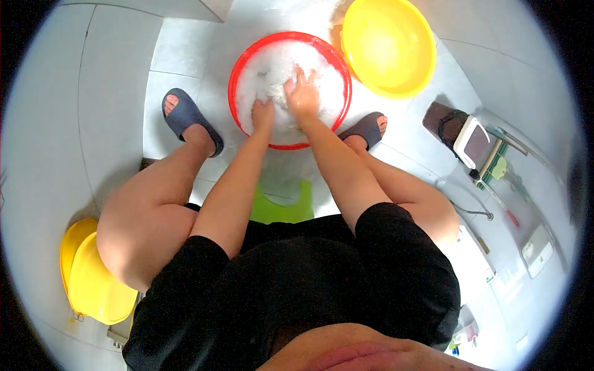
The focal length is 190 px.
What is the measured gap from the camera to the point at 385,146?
75.9 cm

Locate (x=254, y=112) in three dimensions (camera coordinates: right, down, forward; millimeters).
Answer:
(-99, -195, 507)

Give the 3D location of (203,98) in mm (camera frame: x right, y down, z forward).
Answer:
(-291, -279, 548)

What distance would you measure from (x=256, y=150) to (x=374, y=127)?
495 mm

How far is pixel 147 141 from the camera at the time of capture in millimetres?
581

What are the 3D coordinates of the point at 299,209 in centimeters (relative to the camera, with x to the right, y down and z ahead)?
(3.3, 10.1, 70.1)

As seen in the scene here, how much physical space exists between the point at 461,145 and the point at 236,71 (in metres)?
0.826

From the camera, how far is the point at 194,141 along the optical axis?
20.52 inches

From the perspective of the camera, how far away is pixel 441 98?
0.627 meters

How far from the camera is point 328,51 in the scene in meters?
0.438

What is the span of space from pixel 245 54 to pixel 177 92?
28.0cm

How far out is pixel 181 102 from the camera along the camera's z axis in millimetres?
510

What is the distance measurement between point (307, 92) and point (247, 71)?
18.2cm

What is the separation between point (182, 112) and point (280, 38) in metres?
0.377

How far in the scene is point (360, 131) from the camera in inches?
26.92

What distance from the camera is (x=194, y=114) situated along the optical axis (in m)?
0.543

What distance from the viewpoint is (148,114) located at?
518mm
